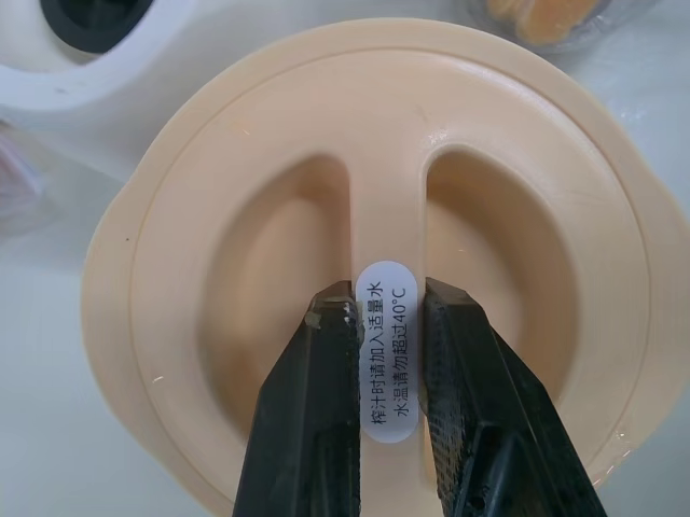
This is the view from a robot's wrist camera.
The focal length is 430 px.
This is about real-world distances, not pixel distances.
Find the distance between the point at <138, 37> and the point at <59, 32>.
0.041 m.
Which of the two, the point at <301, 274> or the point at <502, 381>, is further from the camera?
The point at <301, 274>.
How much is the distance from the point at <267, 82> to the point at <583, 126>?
0.075 m.
